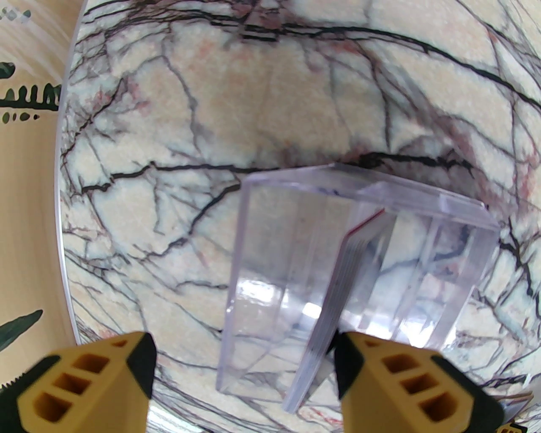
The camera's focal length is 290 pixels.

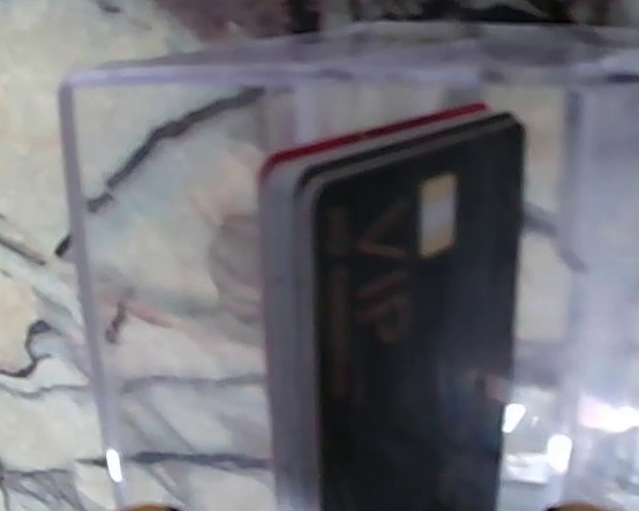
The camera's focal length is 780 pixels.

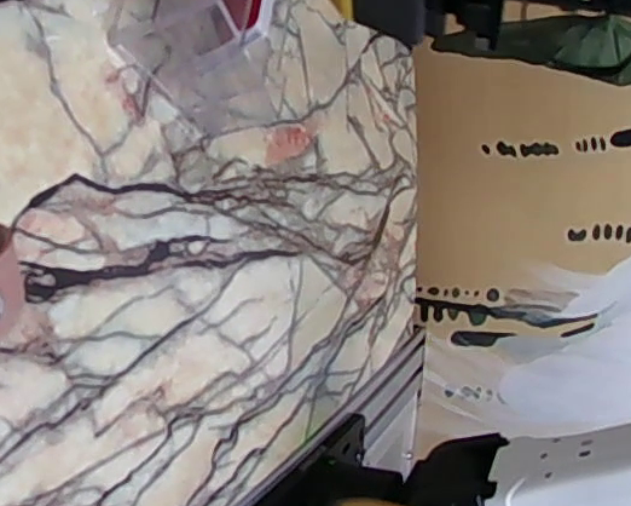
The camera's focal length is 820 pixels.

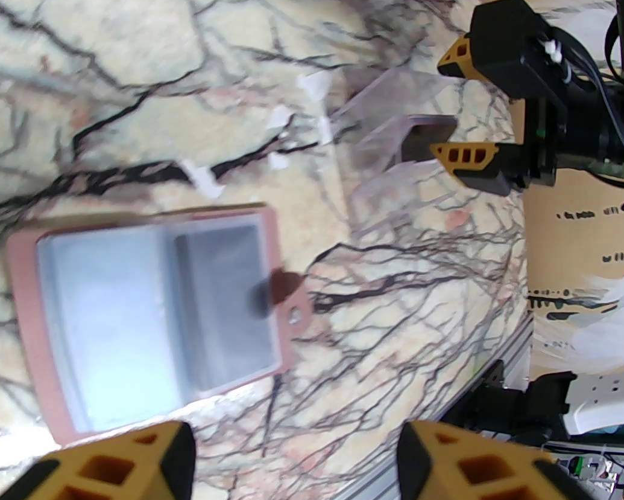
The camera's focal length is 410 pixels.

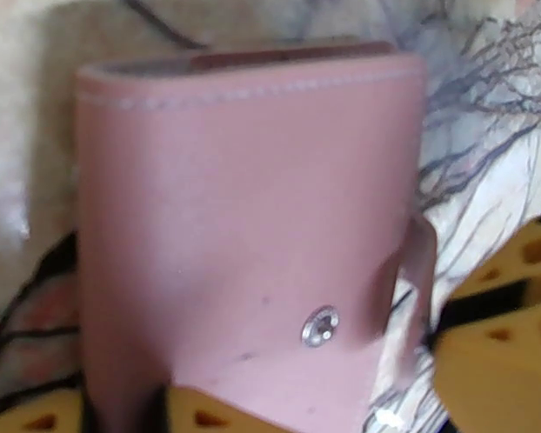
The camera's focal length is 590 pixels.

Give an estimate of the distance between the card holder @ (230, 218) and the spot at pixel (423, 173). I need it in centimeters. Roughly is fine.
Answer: 10 centimeters.
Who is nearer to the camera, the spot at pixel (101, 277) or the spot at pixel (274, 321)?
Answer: The spot at pixel (101, 277).
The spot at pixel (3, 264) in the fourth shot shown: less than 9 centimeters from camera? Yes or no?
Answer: No.
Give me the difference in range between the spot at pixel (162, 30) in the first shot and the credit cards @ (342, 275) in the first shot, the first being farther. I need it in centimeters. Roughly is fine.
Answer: 7 centimeters.
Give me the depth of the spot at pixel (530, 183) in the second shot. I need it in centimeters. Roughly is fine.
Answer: 14 centimeters.
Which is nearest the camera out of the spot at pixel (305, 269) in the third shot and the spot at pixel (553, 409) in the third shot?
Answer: The spot at pixel (305, 269) in the third shot.
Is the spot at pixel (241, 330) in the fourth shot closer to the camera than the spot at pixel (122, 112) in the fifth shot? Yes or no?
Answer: No.
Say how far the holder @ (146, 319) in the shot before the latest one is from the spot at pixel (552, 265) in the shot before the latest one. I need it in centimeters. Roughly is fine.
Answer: 73 centimeters.
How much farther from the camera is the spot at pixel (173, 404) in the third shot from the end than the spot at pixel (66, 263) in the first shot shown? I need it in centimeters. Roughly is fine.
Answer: 17 centimeters.
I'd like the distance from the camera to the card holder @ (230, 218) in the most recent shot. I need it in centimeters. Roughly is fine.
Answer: 8 centimeters.
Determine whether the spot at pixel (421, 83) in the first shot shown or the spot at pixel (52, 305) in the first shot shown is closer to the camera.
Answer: The spot at pixel (421, 83) in the first shot shown.
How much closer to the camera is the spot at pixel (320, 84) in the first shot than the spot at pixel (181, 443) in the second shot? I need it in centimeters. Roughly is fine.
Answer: 7 centimeters.
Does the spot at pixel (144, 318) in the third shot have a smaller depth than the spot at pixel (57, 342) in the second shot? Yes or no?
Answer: No.
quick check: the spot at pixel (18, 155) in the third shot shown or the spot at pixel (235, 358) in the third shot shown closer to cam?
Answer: The spot at pixel (18, 155) in the third shot shown.
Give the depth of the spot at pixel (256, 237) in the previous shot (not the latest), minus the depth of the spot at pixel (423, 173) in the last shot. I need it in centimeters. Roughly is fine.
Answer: 7 centimeters.
